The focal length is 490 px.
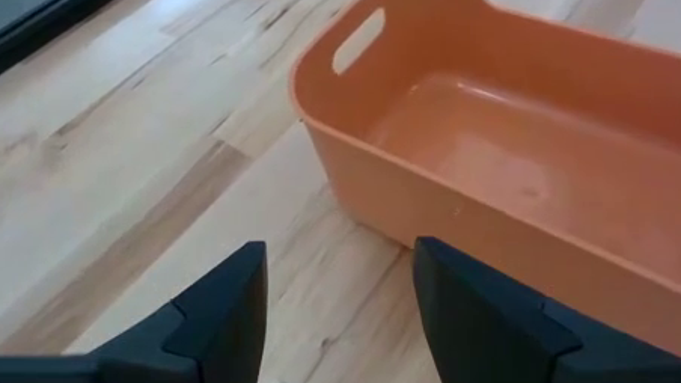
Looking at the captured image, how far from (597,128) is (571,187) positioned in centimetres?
4.3

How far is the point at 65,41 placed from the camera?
38.8 cm

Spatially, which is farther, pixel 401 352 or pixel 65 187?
pixel 65 187

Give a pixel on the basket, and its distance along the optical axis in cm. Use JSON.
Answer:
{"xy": [531, 171], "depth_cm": 27.1}

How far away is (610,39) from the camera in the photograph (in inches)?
9.96

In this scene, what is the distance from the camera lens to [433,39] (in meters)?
0.292

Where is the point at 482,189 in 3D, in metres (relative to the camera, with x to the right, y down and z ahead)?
(0.074, -0.001, 0.265)

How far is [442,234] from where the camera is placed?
208mm

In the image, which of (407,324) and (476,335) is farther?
(407,324)

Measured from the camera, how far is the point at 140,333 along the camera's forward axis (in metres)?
0.063

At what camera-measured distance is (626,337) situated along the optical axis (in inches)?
2.67

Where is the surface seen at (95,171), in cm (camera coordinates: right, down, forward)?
(-15.9, -1.3, 30.2)

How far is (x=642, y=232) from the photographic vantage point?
24.4 centimetres

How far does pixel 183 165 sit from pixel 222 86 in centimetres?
7.4

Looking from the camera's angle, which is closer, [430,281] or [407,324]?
[430,281]

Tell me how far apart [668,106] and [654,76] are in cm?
1.7

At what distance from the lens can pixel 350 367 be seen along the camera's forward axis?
0.719ft

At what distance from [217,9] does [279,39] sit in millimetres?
76
